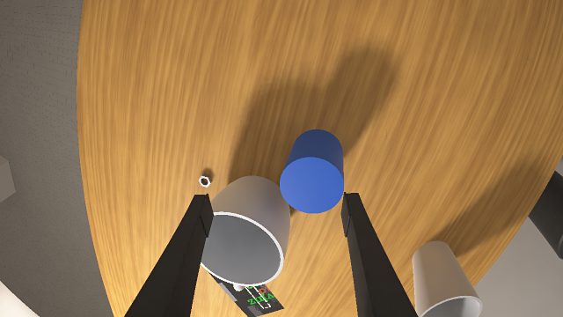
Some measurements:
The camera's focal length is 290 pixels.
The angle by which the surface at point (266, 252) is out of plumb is 5°.
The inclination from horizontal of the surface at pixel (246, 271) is 89°.
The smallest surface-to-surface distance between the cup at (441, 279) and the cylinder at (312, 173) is 13.5 centimeters.
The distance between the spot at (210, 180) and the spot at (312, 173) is 13.8 centimeters.
